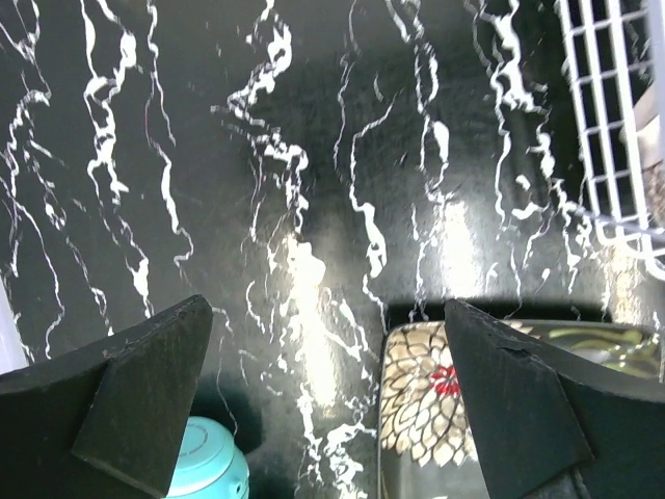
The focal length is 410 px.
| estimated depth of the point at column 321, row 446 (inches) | 13 |
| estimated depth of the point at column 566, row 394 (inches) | 3 |
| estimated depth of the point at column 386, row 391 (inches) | 11 |
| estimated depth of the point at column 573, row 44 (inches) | 10 |
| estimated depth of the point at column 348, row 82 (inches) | 11 |
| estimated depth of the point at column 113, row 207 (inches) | 12 |
